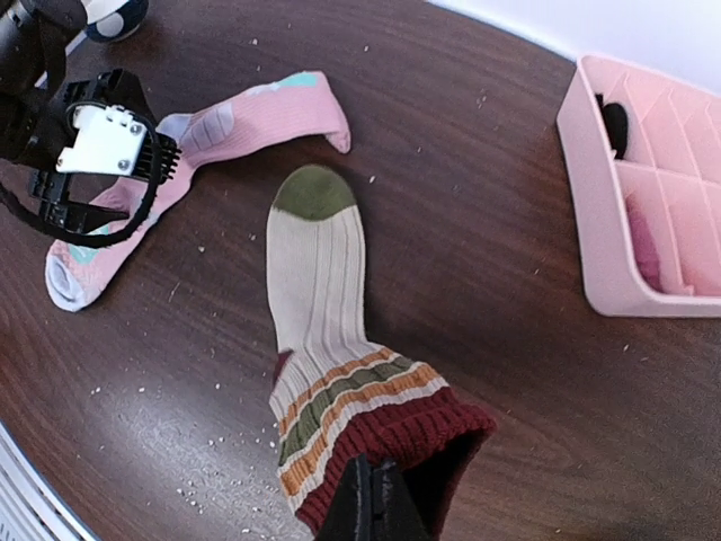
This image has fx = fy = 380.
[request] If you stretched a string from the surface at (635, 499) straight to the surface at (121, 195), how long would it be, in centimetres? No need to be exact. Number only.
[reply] 55
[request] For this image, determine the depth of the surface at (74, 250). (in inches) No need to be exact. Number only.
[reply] 12
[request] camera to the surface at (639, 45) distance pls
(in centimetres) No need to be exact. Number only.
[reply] 32
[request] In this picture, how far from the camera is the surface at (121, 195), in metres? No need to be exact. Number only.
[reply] 0.32
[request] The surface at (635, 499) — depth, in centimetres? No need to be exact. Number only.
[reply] 23
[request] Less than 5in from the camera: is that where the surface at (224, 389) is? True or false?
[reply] false
